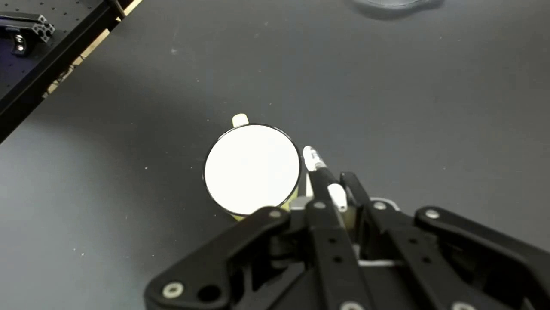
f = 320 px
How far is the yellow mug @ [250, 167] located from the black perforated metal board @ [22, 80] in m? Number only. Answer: 0.420
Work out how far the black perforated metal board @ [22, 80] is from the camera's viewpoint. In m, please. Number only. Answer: 0.479
